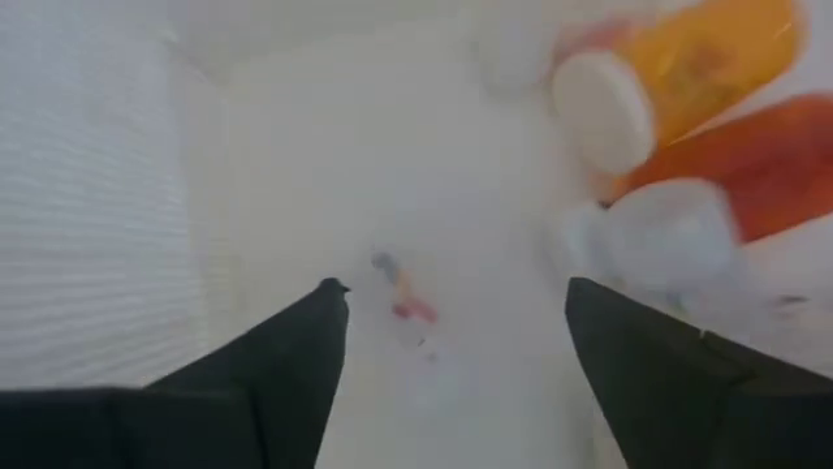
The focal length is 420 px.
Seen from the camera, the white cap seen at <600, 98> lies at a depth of 6 in.
